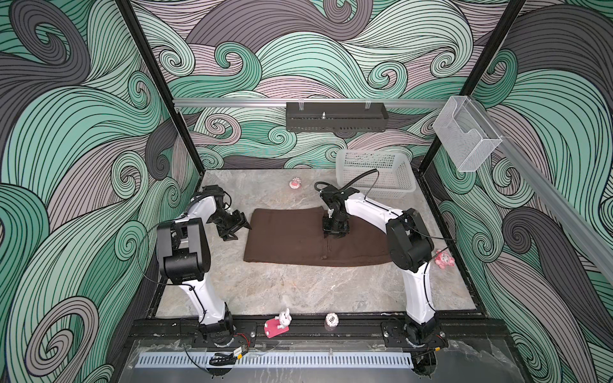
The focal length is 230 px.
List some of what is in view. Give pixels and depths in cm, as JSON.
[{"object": "black front mounting rail", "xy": [466, 330], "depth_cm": 76.7}, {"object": "pink card with bunny figure", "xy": [278, 325], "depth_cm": 72.0}, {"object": "white slotted cable duct", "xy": [344, 359], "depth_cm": 70.9}, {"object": "small pink white cupcake toy", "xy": [295, 183], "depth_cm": 114.8}]
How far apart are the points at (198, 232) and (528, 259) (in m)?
0.95
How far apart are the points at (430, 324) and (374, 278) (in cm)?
24.9
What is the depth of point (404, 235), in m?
0.55
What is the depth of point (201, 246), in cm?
51.0
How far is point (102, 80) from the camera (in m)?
0.66
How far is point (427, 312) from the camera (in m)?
0.63
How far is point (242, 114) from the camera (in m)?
1.04
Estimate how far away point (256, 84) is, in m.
0.94
